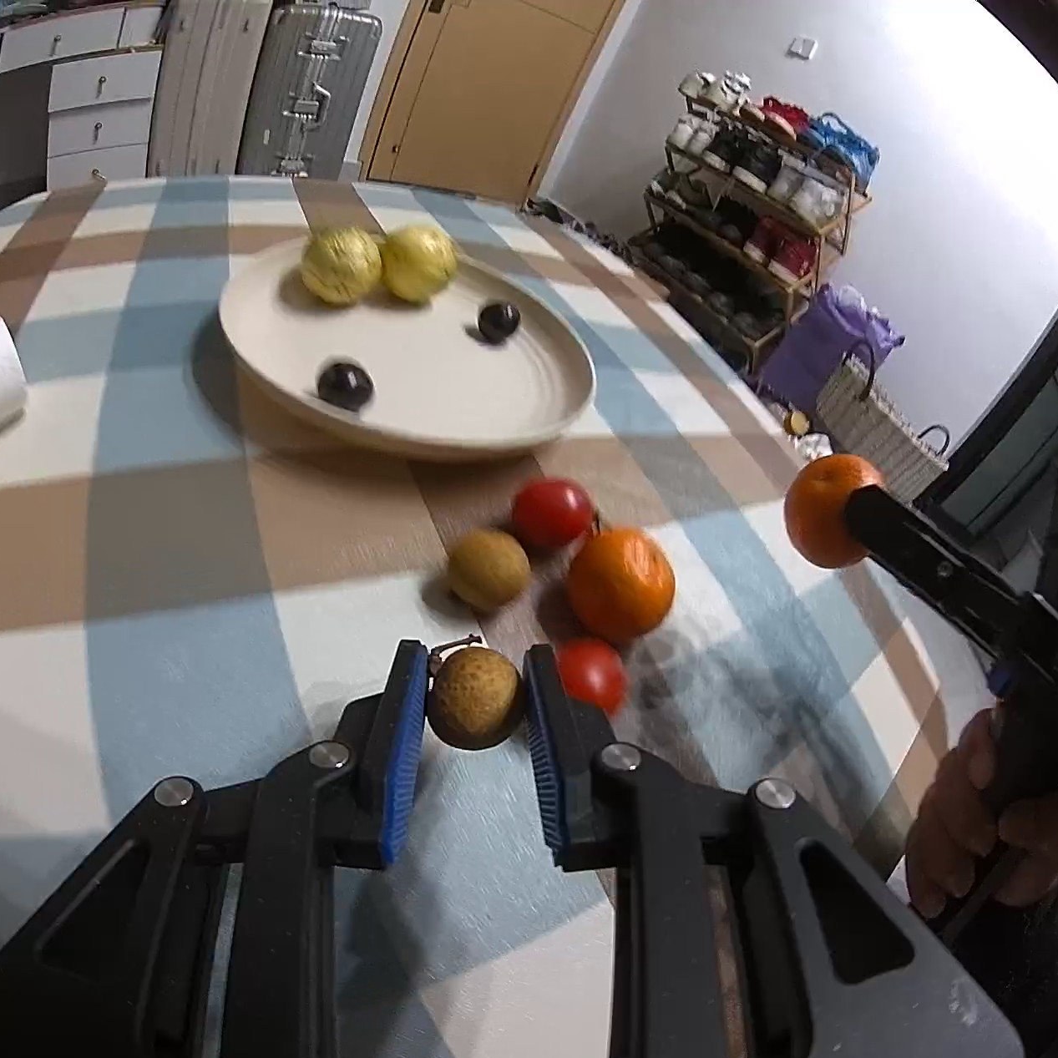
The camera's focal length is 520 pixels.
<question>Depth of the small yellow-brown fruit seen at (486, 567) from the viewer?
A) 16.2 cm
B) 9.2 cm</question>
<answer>A</answer>
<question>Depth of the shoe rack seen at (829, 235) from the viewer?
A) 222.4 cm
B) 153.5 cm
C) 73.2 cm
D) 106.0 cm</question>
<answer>D</answer>
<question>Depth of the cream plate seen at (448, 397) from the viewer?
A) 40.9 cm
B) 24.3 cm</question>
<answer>B</answer>
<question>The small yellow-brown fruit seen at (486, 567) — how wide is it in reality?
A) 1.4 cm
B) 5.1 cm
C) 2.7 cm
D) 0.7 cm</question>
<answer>C</answer>
